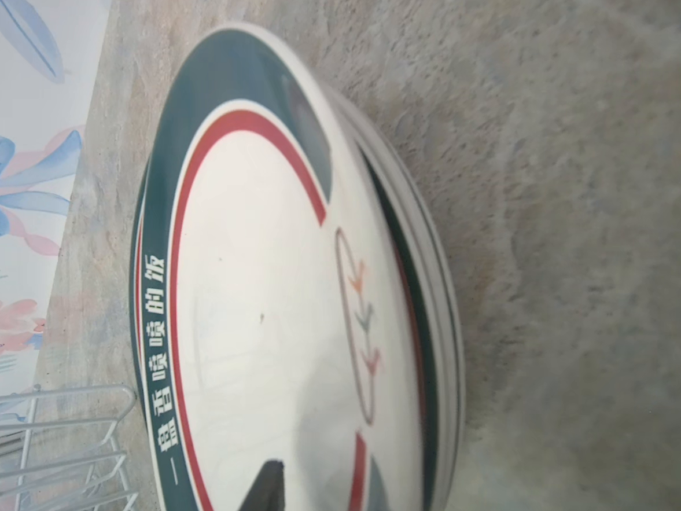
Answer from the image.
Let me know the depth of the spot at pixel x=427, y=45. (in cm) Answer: 11.3 cm
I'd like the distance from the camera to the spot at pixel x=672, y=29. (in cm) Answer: 7.8 cm
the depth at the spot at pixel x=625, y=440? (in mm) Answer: 85 mm
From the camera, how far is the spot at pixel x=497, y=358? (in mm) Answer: 103 mm
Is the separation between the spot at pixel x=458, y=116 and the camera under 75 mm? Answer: no
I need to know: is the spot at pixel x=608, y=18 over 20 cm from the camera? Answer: no
